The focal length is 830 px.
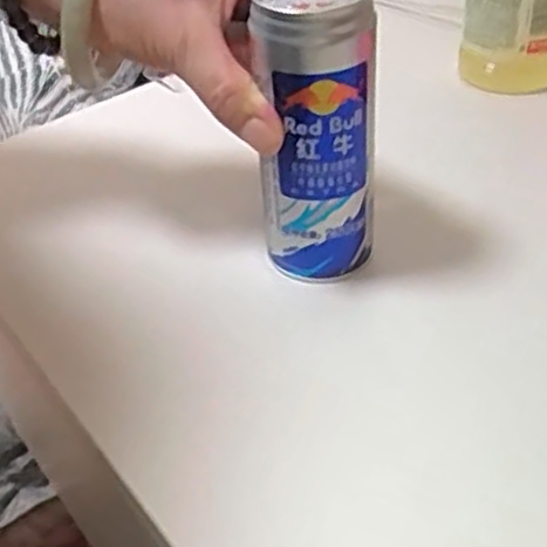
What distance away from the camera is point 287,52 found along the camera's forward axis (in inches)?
12.57

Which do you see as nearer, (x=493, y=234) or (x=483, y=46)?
(x=493, y=234)

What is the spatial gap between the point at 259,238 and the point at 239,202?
0.106ft

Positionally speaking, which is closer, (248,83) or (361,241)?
(248,83)

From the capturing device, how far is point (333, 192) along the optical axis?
359mm

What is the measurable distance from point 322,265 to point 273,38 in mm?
113

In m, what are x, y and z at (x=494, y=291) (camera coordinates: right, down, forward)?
(0.099, 0.008, 0.376)

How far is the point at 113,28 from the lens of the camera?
0.352 metres

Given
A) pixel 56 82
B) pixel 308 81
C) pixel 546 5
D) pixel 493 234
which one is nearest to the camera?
pixel 308 81

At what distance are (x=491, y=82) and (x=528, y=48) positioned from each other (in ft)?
0.104

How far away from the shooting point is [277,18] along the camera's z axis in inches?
12.36

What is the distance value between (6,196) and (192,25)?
0.180 meters

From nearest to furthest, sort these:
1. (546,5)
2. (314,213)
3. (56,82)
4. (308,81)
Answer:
(308,81) → (314,213) → (546,5) → (56,82)

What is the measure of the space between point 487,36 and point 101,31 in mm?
255

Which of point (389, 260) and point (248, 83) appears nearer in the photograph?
point (248, 83)

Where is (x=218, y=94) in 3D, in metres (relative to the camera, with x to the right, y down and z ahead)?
(-0.023, -0.074, 0.337)

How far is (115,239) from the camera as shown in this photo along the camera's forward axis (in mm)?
427

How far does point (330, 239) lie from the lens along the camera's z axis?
1.234 ft

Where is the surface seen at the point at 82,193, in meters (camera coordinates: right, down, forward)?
(-0.107, -0.045, 0.462)

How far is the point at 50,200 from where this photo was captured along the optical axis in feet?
1.499

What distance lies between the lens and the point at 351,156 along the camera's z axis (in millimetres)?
348

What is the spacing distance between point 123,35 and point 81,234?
120 millimetres

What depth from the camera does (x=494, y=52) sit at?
50.4 cm
